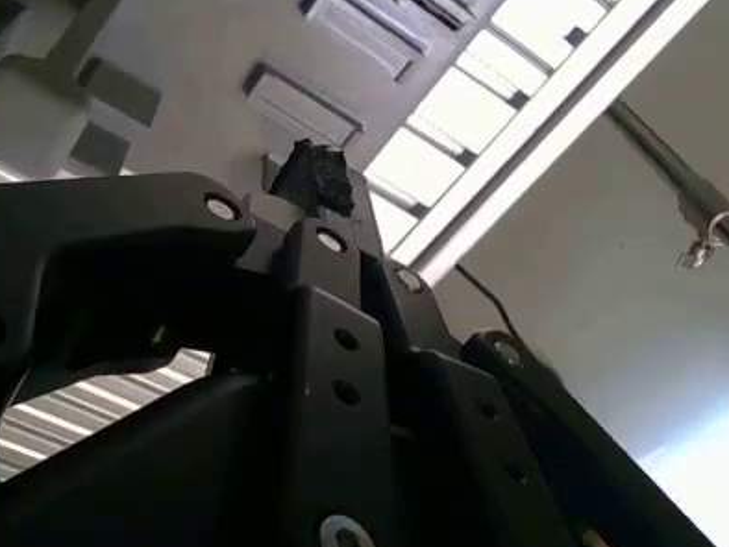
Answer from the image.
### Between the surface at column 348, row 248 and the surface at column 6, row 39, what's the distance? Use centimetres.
They're about 25.9 cm apart.

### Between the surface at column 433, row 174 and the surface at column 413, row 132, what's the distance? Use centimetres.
They're about 2.8 cm apart.

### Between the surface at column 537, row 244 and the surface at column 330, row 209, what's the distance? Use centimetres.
They're about 134.8 cm apart.

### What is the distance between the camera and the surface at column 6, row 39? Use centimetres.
It's 30.3 cm away.

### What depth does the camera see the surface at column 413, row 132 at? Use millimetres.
Maybe 376 mm.

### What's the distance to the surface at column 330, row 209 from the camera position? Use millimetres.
It's roughly 138 mm from the lens.

